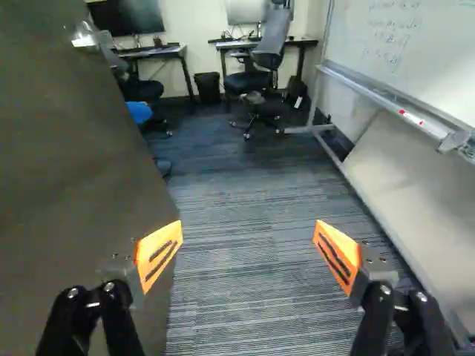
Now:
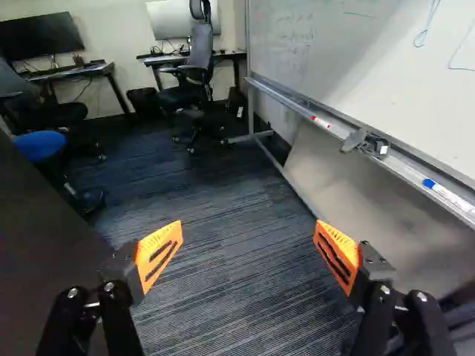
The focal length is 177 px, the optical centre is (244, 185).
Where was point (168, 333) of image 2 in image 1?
[221, 292]
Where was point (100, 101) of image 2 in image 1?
[171, 81]
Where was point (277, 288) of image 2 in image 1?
[325, 280]
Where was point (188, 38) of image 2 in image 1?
[258, 24]
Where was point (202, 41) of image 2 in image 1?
[277, 26]
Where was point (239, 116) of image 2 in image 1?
[296, 106]
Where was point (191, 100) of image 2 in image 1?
[256, 86]
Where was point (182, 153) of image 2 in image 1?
[238, 138]
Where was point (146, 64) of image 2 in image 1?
[217, 48]
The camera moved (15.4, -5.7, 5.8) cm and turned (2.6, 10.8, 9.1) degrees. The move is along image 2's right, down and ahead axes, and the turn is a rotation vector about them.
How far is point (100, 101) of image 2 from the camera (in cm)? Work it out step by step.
Same point in image 1: (171, 81)
Lens distortion: small
With the camera's turn undone = (171, 81) rotated by (-2.6, -10.8, -9.1) degrees = (114, 97)
Shift in x = 114 - 100 = 14 px
Pixels from centre = 114 - 244 = -130 px
Depth = (focal length · move right - pixels from centre · move ahead) / shift = (177 · 15.4 - (-130) · 5.8) / 14 = (2725.8 - (-754)) / 14 = 3479.8 / 14 = 248.6 cm
